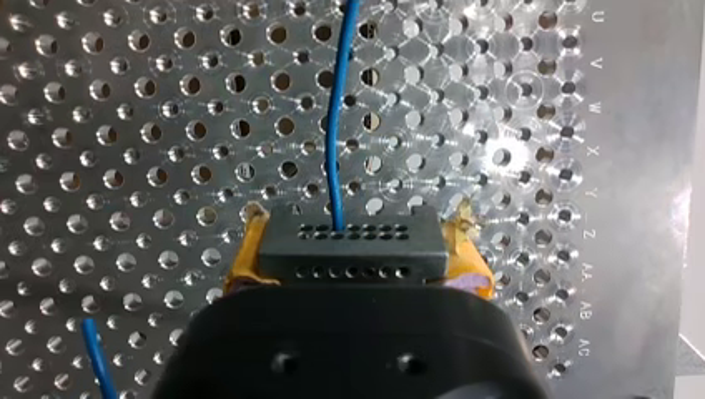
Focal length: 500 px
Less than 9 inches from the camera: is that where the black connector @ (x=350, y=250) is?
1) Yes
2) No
1)
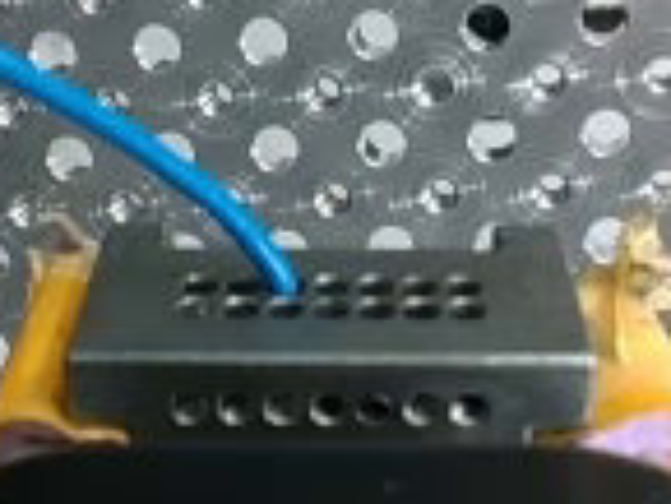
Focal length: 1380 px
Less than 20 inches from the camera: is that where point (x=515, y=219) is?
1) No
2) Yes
2)
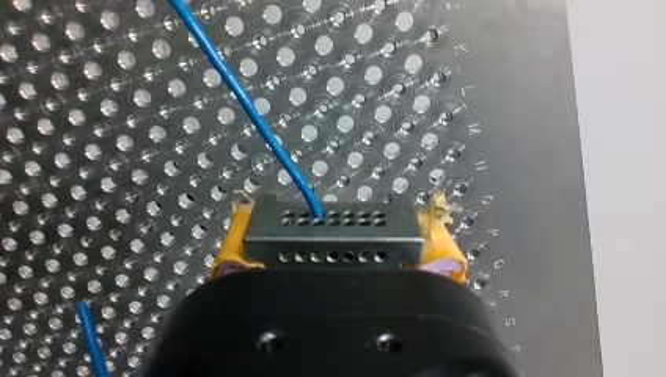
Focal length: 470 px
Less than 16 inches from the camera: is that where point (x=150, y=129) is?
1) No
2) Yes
2)
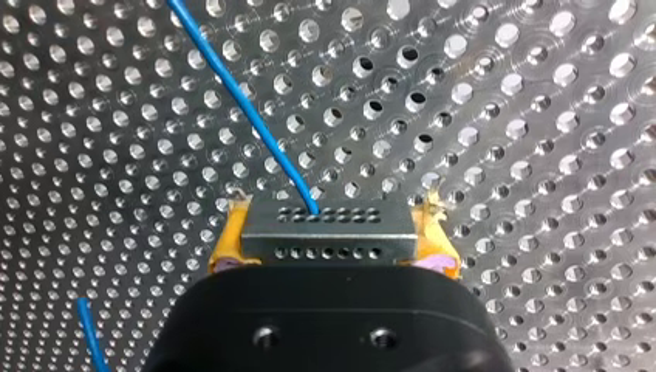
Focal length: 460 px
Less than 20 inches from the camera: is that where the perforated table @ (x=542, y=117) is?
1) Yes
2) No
1)
